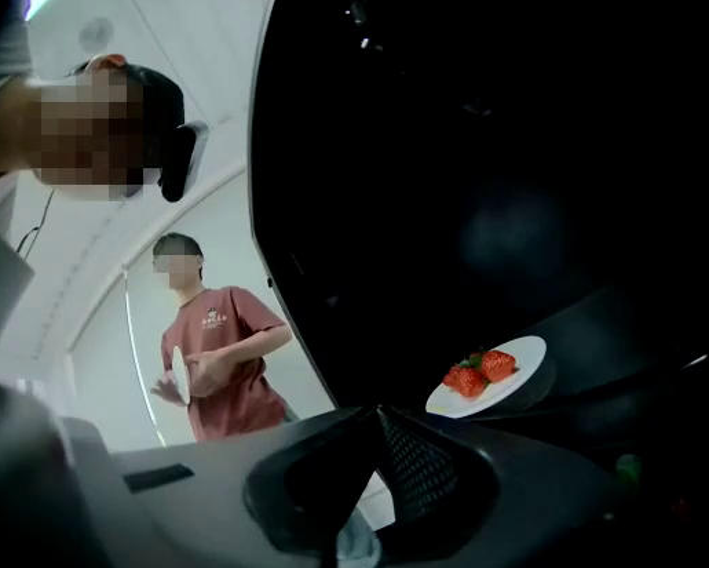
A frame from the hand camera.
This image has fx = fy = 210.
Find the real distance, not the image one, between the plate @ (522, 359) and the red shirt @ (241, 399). 0.65 m
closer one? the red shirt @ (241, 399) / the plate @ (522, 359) The plate
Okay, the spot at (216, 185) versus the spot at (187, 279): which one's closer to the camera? The spot at (187, 279)
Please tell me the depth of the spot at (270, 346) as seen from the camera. 0.64 m
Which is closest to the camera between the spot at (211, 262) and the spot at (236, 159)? The spot at (211, 262)
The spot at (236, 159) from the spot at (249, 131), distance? 1.75 m
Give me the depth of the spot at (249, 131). 0.18 m
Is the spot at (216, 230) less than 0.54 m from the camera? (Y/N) N
